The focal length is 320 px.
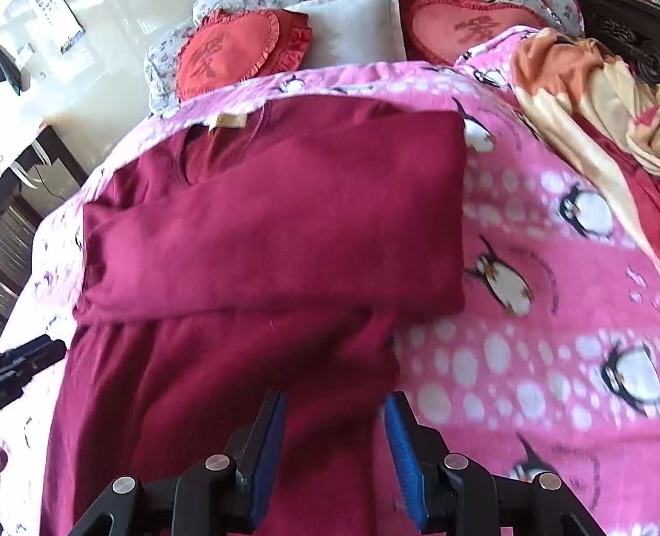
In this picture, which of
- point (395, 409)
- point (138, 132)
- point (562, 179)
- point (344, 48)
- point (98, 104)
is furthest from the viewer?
point (98, 104)

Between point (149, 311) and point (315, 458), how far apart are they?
17.9 centimetres

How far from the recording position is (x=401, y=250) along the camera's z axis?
0.168 meters

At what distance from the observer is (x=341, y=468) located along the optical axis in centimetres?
13.0

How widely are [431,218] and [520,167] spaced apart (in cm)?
10.6

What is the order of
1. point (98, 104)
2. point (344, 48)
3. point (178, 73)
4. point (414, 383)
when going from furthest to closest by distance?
point (98, 104) → point (178, 73) → point (344, 48) → point (414, 383)

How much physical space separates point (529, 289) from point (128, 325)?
322 millimetres

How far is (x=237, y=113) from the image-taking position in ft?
1.013

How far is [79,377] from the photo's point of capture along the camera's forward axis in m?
0.229

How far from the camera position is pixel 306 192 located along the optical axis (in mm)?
208

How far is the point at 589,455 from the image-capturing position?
114 millimetres

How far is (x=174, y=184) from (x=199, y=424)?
0.770 feet

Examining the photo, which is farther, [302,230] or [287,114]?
[287,114]

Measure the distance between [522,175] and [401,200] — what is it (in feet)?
0.368

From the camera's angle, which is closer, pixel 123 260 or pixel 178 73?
pixel 123 260

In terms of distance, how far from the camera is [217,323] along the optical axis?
210 millimetres

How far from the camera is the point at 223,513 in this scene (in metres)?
0.054

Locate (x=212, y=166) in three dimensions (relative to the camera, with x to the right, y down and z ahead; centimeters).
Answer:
(-10.7, -9.7, 27.3)

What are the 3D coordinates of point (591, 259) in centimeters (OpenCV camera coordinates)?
(19.6, -1.6, 18.3)

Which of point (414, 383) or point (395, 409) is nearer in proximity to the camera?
point (395, 409)

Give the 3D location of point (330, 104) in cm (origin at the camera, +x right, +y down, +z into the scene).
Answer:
(0.0, -14.7, 26.0)

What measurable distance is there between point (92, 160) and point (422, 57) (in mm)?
1756

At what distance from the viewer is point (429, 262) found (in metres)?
0.164
